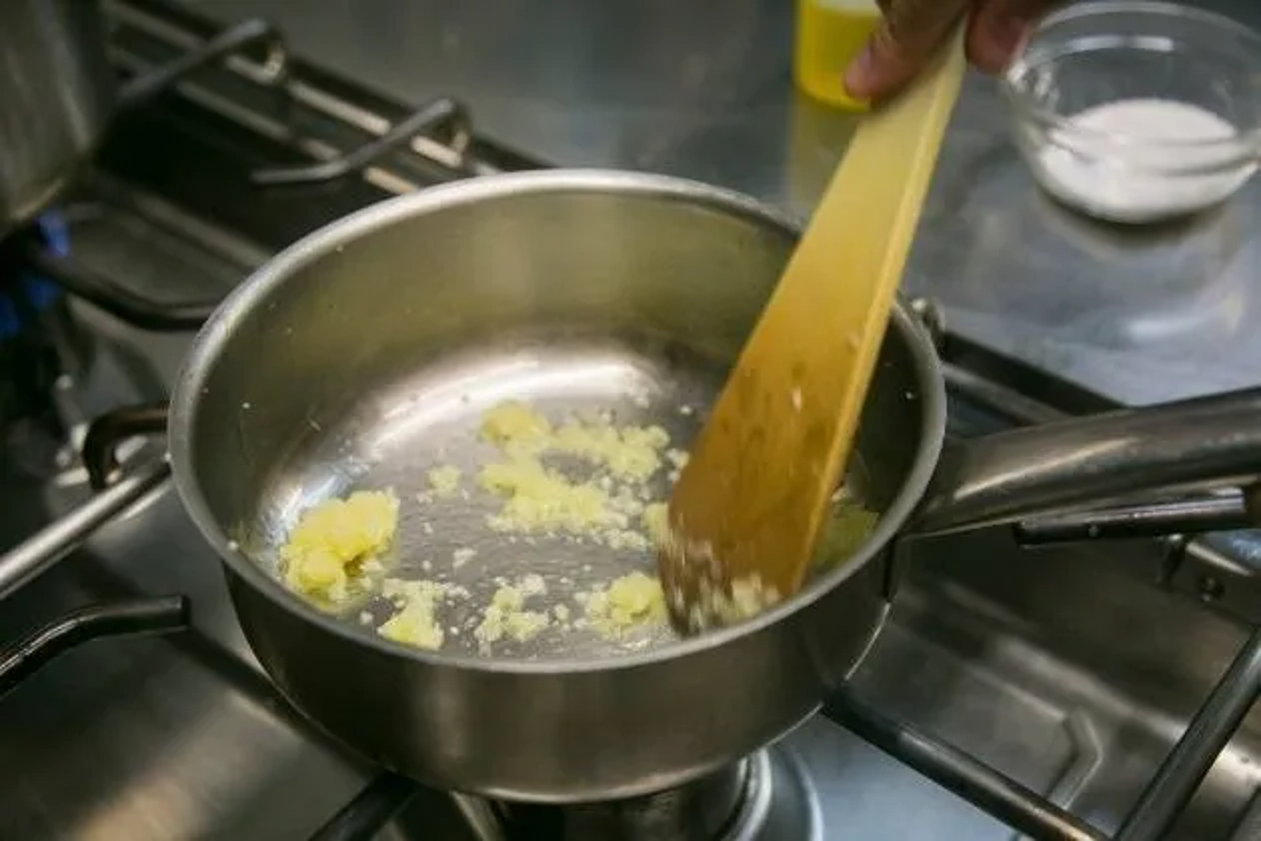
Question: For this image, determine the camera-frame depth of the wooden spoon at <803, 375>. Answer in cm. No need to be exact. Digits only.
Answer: 57

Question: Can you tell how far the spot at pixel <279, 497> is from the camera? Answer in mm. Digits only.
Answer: 645

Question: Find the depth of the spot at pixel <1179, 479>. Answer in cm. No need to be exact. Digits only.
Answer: 51

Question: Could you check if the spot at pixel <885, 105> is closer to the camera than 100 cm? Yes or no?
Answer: Yes

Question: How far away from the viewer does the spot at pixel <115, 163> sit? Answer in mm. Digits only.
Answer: 809

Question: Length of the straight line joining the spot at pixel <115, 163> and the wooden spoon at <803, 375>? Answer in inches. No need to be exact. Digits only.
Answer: 13

